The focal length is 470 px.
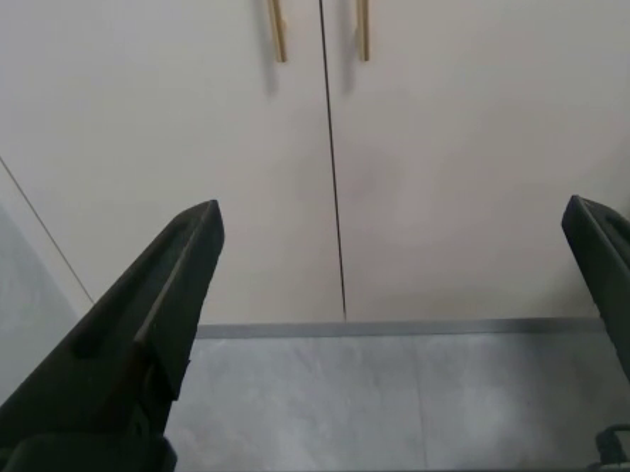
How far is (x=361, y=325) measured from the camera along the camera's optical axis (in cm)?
78.5

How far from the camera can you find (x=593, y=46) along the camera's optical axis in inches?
16.43

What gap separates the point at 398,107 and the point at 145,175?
11.93 inches

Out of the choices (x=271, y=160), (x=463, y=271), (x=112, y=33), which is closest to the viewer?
(x=112, y=33)

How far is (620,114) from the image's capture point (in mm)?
461

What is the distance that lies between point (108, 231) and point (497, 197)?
0.50m

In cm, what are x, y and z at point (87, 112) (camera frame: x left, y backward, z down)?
(24.2, -50.3, -13.1)

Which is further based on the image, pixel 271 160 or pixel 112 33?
pixel 271 160

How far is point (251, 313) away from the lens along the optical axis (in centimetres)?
71.0

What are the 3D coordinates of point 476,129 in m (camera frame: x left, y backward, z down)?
(-0.177, -0.486, -0.118)

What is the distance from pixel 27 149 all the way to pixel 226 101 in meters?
0.24

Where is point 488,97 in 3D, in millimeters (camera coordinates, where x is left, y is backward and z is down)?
(-182, -460, -146)

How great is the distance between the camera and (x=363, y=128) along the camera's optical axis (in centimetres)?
49.5

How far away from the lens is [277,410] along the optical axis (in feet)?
2.38

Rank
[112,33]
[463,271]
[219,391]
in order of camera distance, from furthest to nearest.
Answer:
[219,391] > [463,271] > [112,33]

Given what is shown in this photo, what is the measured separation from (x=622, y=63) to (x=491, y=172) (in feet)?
0.56

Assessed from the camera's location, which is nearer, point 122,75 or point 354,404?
point 122,75

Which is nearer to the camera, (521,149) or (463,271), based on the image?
(521,149)

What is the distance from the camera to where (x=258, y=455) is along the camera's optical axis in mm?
678

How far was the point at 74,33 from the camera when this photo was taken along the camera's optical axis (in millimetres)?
448

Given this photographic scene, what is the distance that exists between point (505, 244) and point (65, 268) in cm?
60.7

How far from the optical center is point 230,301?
0.69 metres

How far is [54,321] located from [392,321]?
0.49 metres
